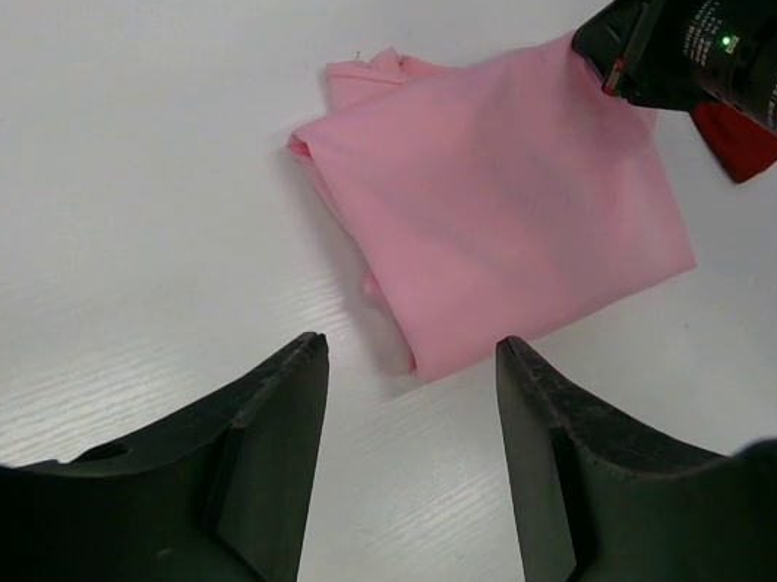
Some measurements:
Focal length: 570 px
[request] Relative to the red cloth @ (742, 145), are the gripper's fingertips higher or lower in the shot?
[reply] lower
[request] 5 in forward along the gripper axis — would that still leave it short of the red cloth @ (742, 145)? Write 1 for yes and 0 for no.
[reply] 1
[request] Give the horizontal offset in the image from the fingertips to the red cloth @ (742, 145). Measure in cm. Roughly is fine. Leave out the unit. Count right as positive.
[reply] +27
